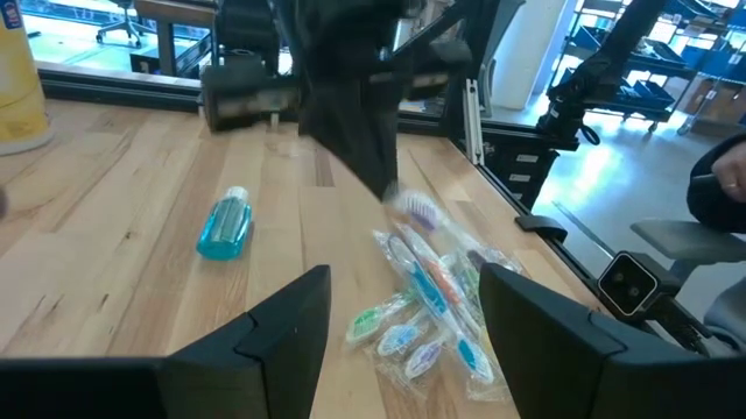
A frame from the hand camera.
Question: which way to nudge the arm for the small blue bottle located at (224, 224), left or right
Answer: left

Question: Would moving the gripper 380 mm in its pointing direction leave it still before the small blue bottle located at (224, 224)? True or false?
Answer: False

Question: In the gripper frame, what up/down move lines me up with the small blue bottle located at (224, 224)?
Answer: Down 65 mm

